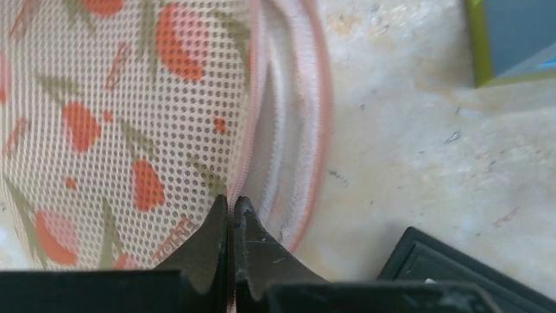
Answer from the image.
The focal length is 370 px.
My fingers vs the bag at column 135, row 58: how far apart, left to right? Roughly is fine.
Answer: left: 4 cm
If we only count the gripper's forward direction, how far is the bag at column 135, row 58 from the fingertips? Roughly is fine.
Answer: 5 cm
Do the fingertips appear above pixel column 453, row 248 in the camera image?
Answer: yes
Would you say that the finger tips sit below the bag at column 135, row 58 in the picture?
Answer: yes
